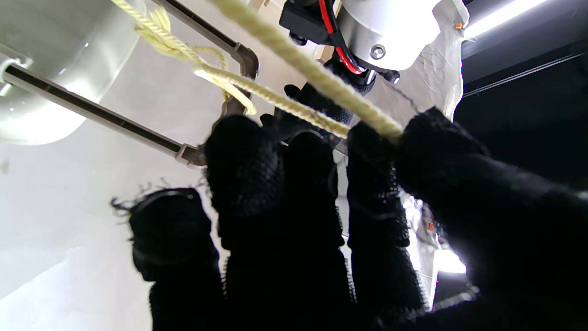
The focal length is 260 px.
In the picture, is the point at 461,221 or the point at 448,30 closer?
the point at 461,221

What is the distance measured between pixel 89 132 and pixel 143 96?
0.305ft

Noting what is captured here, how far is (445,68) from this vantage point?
84.7 cm

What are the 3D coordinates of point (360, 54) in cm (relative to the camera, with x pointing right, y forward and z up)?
(4.8, 18.9, 8.0)

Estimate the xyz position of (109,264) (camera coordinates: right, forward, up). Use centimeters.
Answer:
(-26.8, 37.2, -14.3)

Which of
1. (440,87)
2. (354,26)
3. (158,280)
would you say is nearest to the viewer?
(158,280)

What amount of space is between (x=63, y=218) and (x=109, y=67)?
256 millimetres

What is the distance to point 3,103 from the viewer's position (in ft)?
0.55

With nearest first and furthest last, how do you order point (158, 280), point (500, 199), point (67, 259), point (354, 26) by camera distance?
1. point (500, 199)
2. point (158, 280)
3. point (354, 26)
4. point (67, 259)

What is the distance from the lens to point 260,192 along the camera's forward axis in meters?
0.07

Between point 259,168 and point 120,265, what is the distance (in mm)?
419

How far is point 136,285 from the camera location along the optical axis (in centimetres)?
38.3

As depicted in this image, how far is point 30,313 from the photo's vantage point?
31.6cm

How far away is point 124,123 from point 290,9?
151 millimetres

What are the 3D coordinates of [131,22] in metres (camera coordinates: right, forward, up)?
(-0.145, 0.231, 0.128)

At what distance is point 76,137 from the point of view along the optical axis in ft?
1.19

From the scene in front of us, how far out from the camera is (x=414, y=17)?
163mm

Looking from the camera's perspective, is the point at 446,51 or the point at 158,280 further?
the point at 446,51

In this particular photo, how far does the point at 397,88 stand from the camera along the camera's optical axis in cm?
71.3

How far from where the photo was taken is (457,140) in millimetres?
69

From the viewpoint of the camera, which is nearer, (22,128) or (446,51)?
(22,128)

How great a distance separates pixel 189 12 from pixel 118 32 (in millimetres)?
63

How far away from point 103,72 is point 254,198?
225 millimetres
